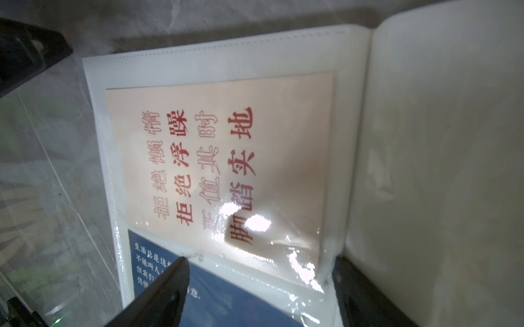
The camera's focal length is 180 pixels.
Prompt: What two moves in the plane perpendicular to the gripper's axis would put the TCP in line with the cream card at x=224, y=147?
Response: In the gripper frame, pointing the fingers straight at the cream card at x=224, y=147 calls for a shift of 2.0 centimeters to the left and 5.1 centimeters up.

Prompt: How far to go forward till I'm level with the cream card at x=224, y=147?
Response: Around 2.8 centimeters forward.

